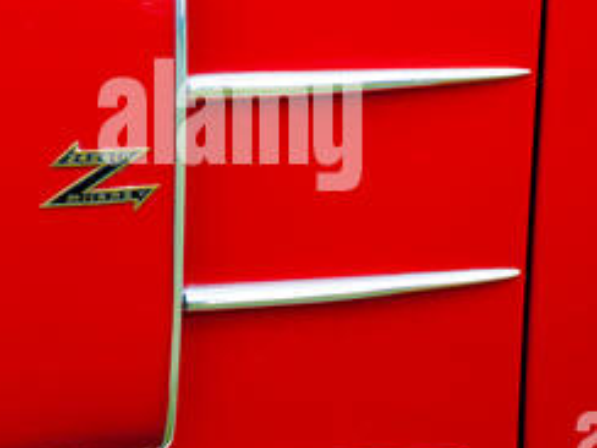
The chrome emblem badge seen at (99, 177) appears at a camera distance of 1429 mm.
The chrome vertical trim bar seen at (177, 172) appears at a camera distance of 1439 mm.
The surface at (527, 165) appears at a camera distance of 1506 mm.
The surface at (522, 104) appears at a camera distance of 1499 mm.
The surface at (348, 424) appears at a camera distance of 1511 mm.
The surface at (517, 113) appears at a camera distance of 1499 mm.
